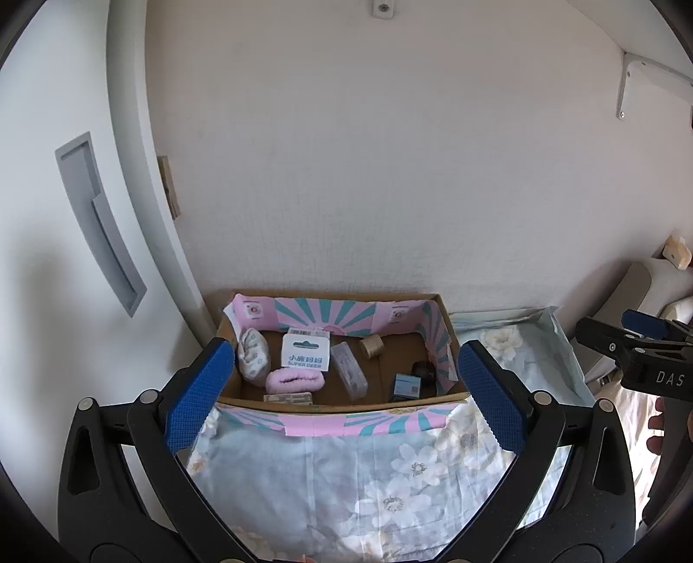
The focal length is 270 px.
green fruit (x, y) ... Not in view
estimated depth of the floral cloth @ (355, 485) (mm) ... 287
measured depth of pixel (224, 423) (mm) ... 336
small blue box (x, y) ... (407, 386)
